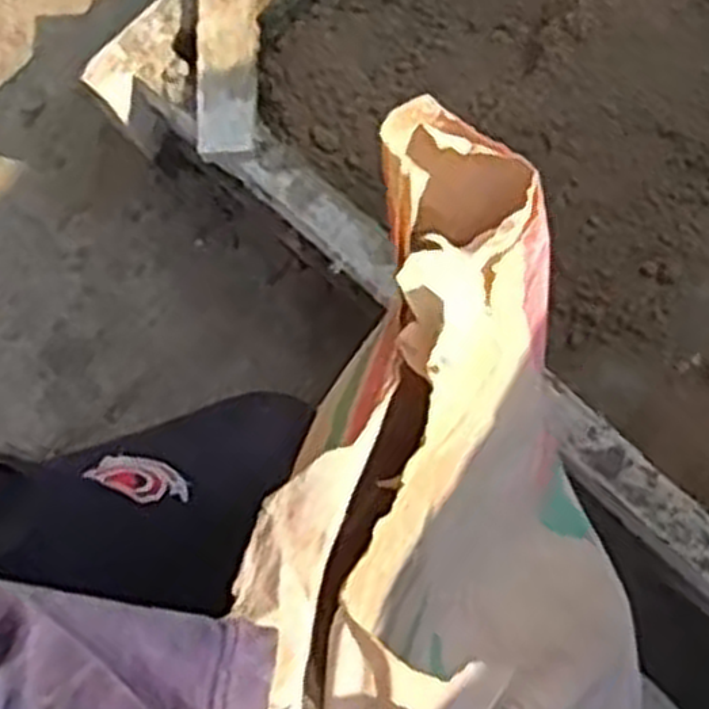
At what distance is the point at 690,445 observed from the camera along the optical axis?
120.4 centimetres

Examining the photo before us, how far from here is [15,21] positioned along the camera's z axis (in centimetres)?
148.0

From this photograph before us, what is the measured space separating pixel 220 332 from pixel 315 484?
996 mm

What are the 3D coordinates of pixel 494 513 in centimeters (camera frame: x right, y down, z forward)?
(7.0, 7.7, 53.2)

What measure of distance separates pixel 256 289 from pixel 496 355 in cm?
92.7

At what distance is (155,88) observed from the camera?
114.7 cm

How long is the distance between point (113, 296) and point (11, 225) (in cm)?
16.7

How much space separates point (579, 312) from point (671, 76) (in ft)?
1.082

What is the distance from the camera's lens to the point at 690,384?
1256mm

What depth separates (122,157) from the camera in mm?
1412

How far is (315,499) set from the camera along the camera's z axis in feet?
1.239

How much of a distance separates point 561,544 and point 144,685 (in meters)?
0.424

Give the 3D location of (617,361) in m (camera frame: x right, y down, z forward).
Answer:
(0.323, 0.008, 1.276)

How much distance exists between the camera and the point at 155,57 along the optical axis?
114.6 cm

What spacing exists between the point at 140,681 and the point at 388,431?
12.7cm

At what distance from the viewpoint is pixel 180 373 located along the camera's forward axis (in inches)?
53.62

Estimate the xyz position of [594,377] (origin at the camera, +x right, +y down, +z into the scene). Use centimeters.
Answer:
(29.3, 2.7, 127.5)

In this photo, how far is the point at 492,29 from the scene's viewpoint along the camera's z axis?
1297 millimetres
